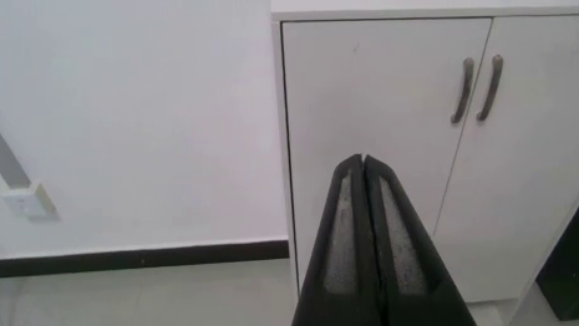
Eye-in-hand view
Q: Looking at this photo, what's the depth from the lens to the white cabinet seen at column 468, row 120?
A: 535 mm
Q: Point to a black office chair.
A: not found
